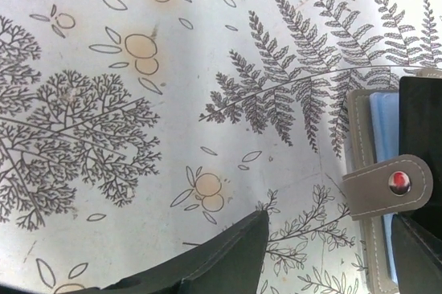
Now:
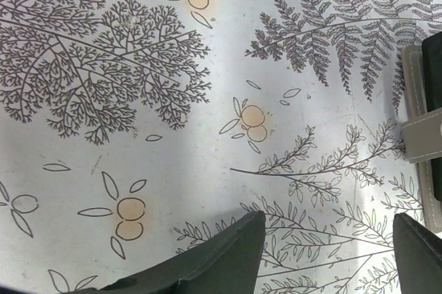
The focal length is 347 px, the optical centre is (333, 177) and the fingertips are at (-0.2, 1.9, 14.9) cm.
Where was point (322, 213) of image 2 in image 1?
[286, 281]
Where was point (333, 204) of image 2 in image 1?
[298, 271]
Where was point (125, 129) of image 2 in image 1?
[64, 211]
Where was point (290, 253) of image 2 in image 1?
out of view
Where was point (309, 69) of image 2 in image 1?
[271, 129]
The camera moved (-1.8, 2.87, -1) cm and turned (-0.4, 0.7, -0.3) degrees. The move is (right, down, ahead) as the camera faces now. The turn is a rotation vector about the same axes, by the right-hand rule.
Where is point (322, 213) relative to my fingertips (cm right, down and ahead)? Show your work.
Same point in image 1: (286, 281)
Lens distortion: small
Corrected for the turn = (286, 281) rotated by (0.4, -0.7, 0.3) degrees = (281, 278)
Shift in y = 278 − 213 = 65 px
Pixels from centre = 278 − 177 = 101 px
Depth = (focal length × move down − pixels from centre × move ahead) / shift = (347 × 2.87 − 101 × (-1)) / 65 = (995.89 − (-101)) / 65 = 1096.89 / 65 = 16.9 cm
Right of the camera = (x − centre x) × depth / focal length = (322 − 333) × 16.9 / 347 = -0.5 cm
Down from the camera = (y − centre y) × depth / focal length = (213 − 177) × 16.9 / 347 = 1.8 cm
From the fingertips = (right, down, depth) − fingertips = (-0.5, 1.8, 16.9) − (-0.2, 1.9, 14.9) = (-0.3, -0.1, 2.0) cm
Is that point where the fingertips would close? maybe
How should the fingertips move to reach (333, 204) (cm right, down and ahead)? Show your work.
Same point in image 1: (298, 271)
Lens distortion: small
Corrected for the turn = (298, 271) rotated by (0.4, -0.7, 0.3) degrees = (293, 268)
Shift in y = 268 − 204 = 64 px
Pixels from centre = 268 − 177 = 91 px
Depth = (focal length × move down − pixels from centre × move ahead) / shift = (347 × 2.87 − 91 × (-1)) / 64 = (995.89 − (-91)) / 64 = 1086.89 / 64 = 17.0 cm
Right of the camera = (x − centre x) × depth / focal length = (333 − 333) × 17.0 / 347 = 0.0 cm
Down from the camera = (y − centre y) × depth / focal length = (204 − 177) × 17.0 / 347 = 1.3 cm
From the fingertips = (right, down, depth) − fingertips = (0.0, 1.3, 17.0) − (-0.2, 1.9, 14.9) = (0.2, -0.6, 2.1) cm
Is that point where the fingertips would close? no
